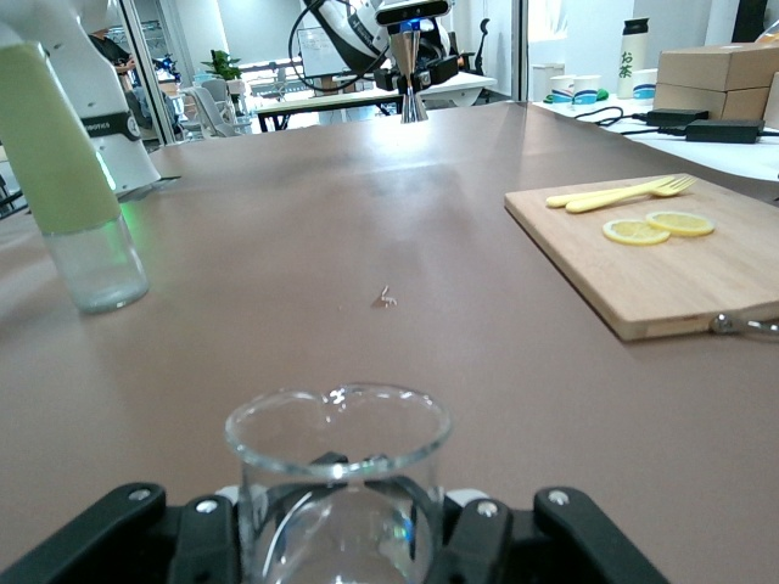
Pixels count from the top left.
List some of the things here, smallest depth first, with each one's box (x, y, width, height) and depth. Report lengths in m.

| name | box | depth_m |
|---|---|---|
| wooden cutting board | [505, 176, 274, 165] | 0.357 |
| lemon slice | [646, 212, 68, 25] | 0.445 |
| lemon slice | [603, 219, 68, 27] | 0.447 |
| yellow knife | [545, 175, 131, 33] | 0.536 |
| yellow fork | [566, 176, 130, 37] | 0.549 |
| metal jigger | [390, 30, 38, 93] | 0.677 |
| black power adapter | [684, 119, 80, 25] | 0.847 |
| cardboard box | [657, 43, 122, 48] | 0.883 |
| cardboard box | [654, 83, 115, 36] | 0.900 |
| black power adapter | [635, 108, 73, 19] | 0.995 |
| paper cup | [632, 68, 25, 34] | 1.266 |
| paper cup | [573, 75, 27, 31] | 1.308 |
| white bottle | [617, 18, 32, 81] | 1.343 |
| paper cup | [550, 75, 25, 30] | 1.377 |

